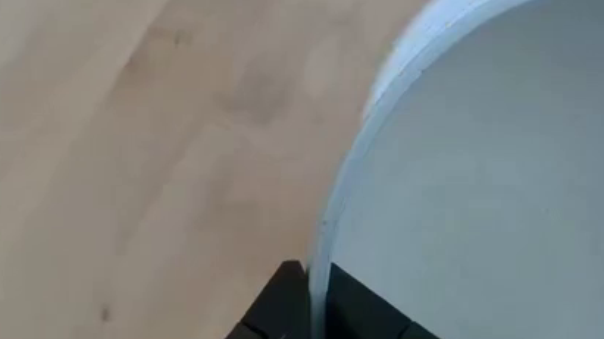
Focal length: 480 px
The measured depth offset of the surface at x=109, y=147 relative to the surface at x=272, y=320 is 14.0 cm.
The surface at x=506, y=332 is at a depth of 13.7 cm.
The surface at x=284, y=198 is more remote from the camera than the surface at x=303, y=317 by 15.0 cm.
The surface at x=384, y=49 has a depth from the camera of 25.5 cm.
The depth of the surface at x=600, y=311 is 14.1 cm.
